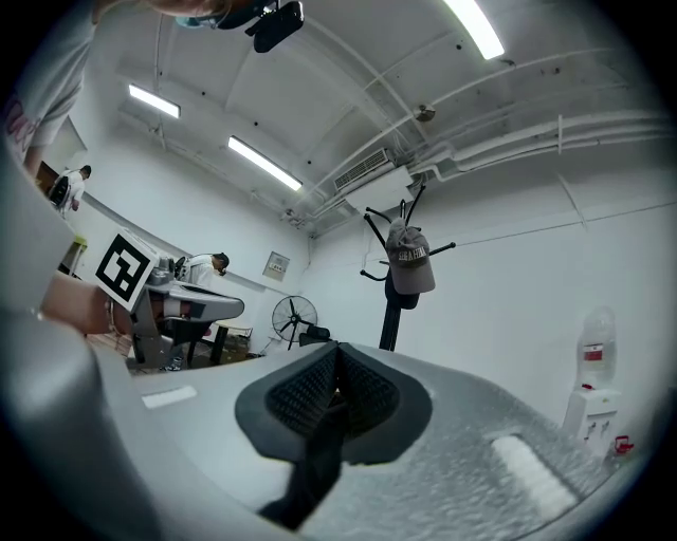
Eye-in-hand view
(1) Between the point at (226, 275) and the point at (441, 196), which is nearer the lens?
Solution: The point at (441, 196)
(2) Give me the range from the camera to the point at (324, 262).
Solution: 11 ft
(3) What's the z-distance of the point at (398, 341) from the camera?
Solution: 5 ft
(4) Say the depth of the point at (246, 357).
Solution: 8 ft
